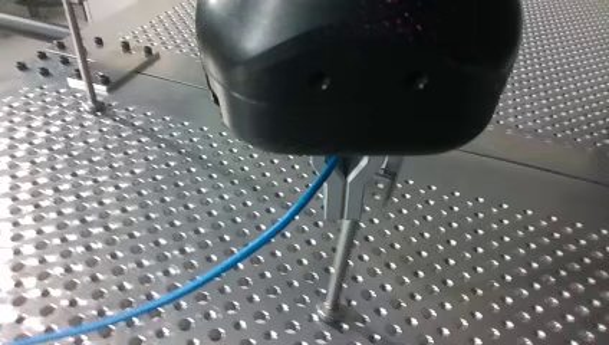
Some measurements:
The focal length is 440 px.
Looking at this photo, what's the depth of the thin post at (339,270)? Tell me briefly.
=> 0.249 m from the camera.
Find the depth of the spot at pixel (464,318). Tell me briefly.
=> Around 0.284 m.
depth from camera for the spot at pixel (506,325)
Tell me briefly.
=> Approximately 0.286 m.
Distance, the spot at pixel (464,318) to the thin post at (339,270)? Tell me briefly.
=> Best guess: 0.097 m.
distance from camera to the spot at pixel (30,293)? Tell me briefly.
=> Maybe 0.270 m.
